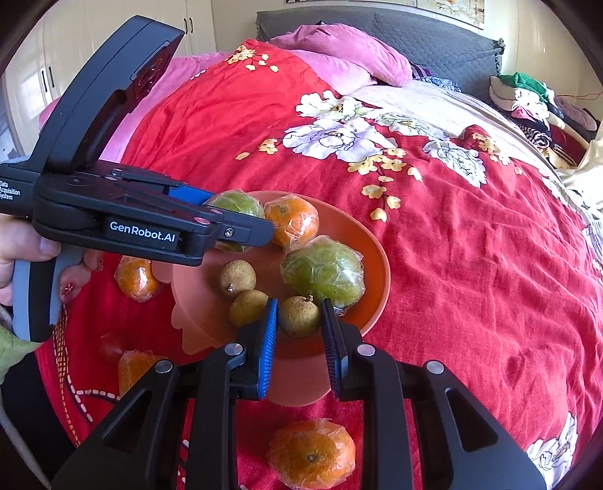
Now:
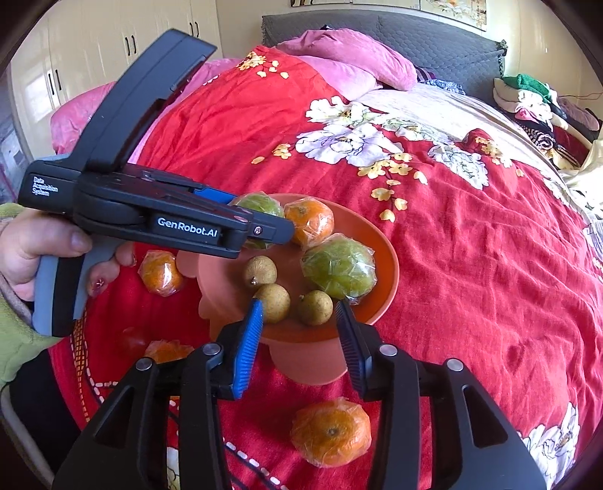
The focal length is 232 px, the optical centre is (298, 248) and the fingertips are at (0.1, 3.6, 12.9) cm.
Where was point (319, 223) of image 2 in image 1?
[302, 223]
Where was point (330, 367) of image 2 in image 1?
[313, 386]
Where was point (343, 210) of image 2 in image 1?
[329, 208]
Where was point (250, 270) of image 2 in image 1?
[227, 275]
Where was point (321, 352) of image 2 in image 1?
[303, 370]
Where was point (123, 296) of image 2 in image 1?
[100, 300]
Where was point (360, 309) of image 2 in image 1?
[346, 321]
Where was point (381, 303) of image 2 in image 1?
[370, 314]
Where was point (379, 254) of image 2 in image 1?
[368, 259]
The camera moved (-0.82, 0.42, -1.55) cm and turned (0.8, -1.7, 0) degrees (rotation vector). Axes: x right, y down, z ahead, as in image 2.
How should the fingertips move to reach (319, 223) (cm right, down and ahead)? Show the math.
Match in image 1: (302, 223)
Lens distortion: small
Corrected for the turn = (302, 223) rotated by (-0.8, 1.7, 0) degrees = (309, 226)
Disparity in x = 309 − 319 = -10 px
Pixels from centre = 309 − 298 = 11 px
Depth = (focal length × move right − pixels from centre × move ahead) ÷ disparity = (232 × (-0.82) − 11 × (-1.55)) ÷ (-10) = (-190.24 − (-17.05)) ÷ (-10) = -173.19 ÷ (-10) = 17.3 cm
Right of the camera = (x − centre x) × depth ÷ focal length = (319 − 298) × 17.3 ÷ 232 = 1.6 cm
Down from the camera = (y − centre y) × depth ÷ focal length = (223 − 248) × 17.3 ÷ 232 = -1.9 cm
Offset = (right, down, depth) − fingertips = (1.6, -1.9, 17.3) − (0.1, 3.6, 12.9) = (1.5, -5.5, 4.4) cm
Between the fingers? no
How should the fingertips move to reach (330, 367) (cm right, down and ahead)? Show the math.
Match in image 1: (313, 386)
Lens distortion: too large to triangulate
Depth by eye ≈ 11.1 cm
Right of the camera ≈ 1.7 cm
Down from the camera ≈ 6.3 cm
Offset = (right, down, depth) − fingertips = (1.7, 6.3, 11.1) − (0.1, 3.6, 12.9) = (1.6, 2.7, -1.8) cm
Between the fingers? no
